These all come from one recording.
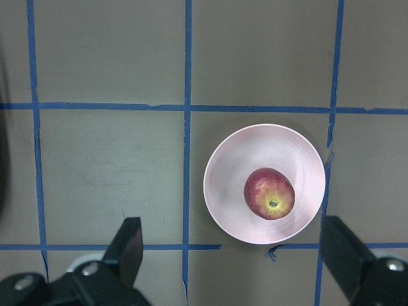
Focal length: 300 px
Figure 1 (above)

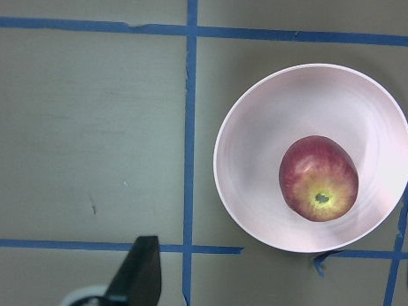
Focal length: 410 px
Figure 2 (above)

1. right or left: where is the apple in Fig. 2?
right
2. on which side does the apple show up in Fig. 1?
right
